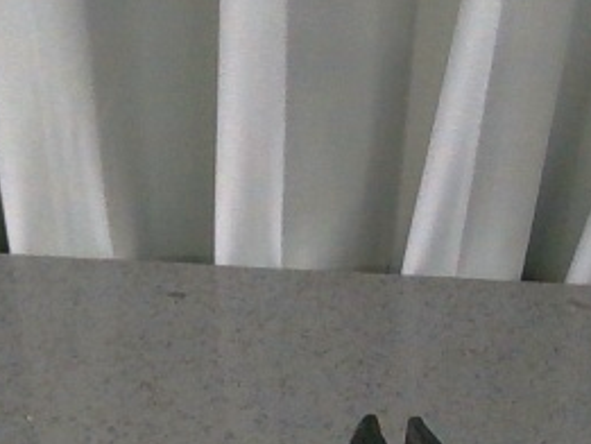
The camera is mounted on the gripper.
d_depth(the spot at (433, 100), the spot at (37, 395)) (inches) = 3.3
the spot at (297, 411) distance to camera (inches) = 20.2
measured depth of the spot at (168, 209) (inches) = 25.8
the spot at (127, 3) depth value (inches) = 22.5
the spot at (180, 80) camera distance (inches) = 23.9
spatial distance the spot at (297, 411) to the spot at (180, 80) (inches) = 9.3
measured depth of the spot at (1, 173) (inches) = 24.5
